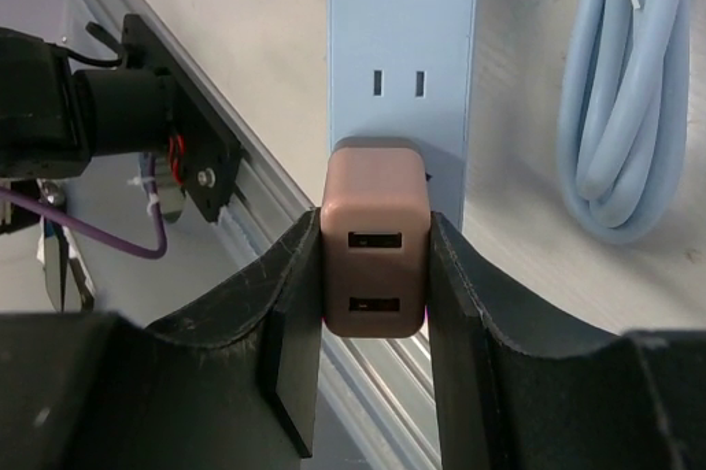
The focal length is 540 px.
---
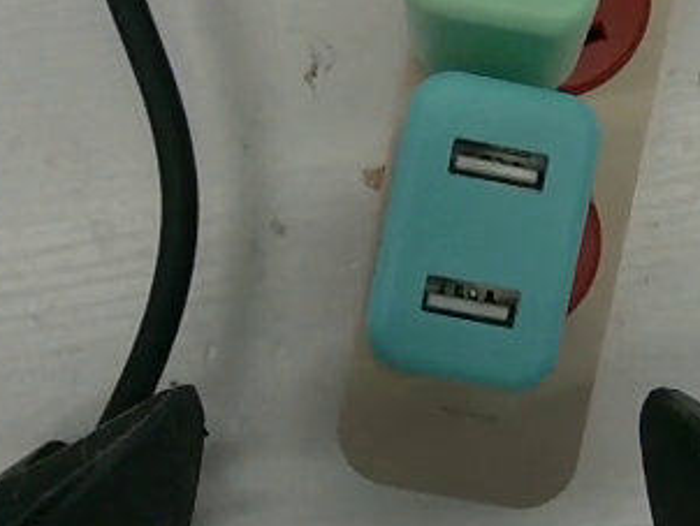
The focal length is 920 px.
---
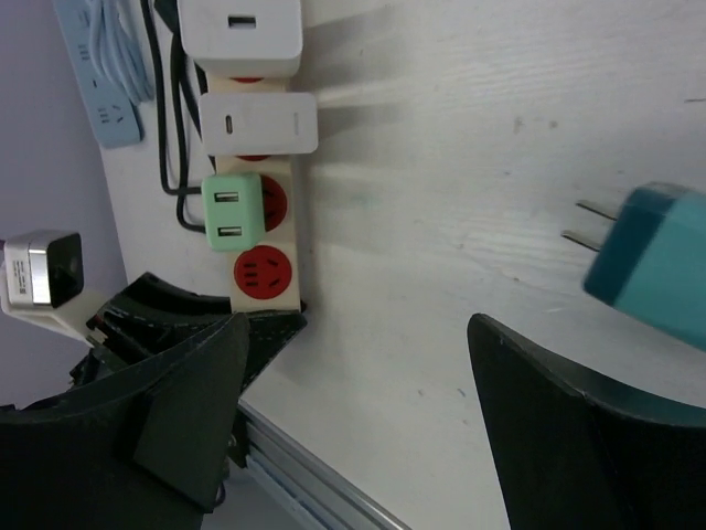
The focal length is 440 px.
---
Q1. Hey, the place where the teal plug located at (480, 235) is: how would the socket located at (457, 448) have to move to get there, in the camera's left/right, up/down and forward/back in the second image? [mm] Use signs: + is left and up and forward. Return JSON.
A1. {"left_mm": -1, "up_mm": 38, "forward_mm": -59}

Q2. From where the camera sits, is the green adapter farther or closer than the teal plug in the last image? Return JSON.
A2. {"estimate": "farther"}

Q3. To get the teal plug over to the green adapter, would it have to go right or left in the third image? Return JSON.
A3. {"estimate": "left"}

